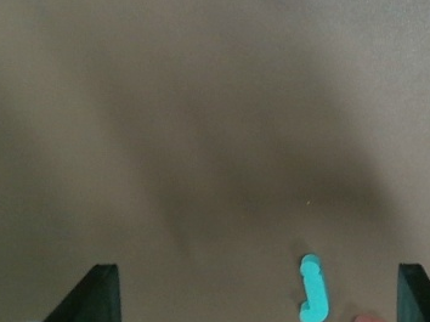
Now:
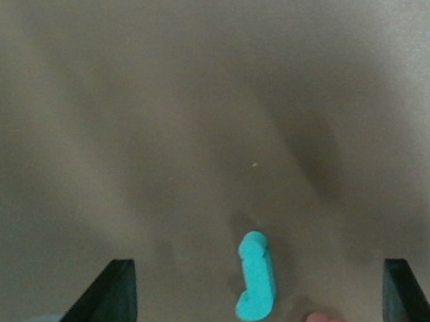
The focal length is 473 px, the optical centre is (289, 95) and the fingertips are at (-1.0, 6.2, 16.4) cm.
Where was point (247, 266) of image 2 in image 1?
[307, 282]
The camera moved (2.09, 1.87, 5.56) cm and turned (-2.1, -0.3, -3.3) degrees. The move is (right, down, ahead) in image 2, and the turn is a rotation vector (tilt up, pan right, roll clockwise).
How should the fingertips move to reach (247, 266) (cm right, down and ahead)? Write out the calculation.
In image 1: (307, 282)
Lens distortion: small
Without the rotation = (307, 282) rotated by (2.1, 0.3, 3.3) degrees = (299, 263)
Parallax in x = 299 - 247 = 52 px
Pixels from centre = 299 - 289 = 10 px
Depth = (focal length · move right - pixels from centre · move ahead) / parallax = (473 · 2.09 - 10 · 5.56) / 52 = (988.57 - 55.6) / 52 = 932.97 / 52 = 17.9 cm
Right of the camera = (x - centre x) · depth / focal length = (247 - 289) · 17.9 / 473 = -1.6 cm
Down from the camera = (y - centre y) · depth / focal length = (266 - 95) · 17.9 / 473 = 6.5 cm
Offset = (right, down, depth) - fingertips = (-1.6, 6.5, 17.9) - (-1.0, 6.2, 16.4) = (-0.6, 0.3, 1.5) cm
If I closed now, would that point be between the fingertips? maybe
